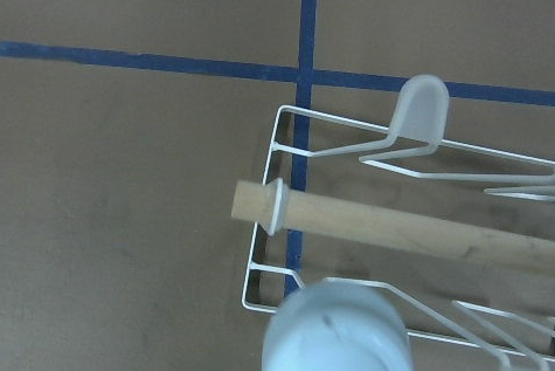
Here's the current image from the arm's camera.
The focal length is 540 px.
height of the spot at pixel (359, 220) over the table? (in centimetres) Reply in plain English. Its height is 17.3 centimetres.
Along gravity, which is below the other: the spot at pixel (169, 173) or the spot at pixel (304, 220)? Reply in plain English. The spot at pixel (169, 173) is lower.
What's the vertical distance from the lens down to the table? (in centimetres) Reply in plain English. It's 35.8 centimetres up.
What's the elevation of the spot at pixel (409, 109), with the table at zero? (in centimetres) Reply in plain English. It's 15.6 centimetres up.
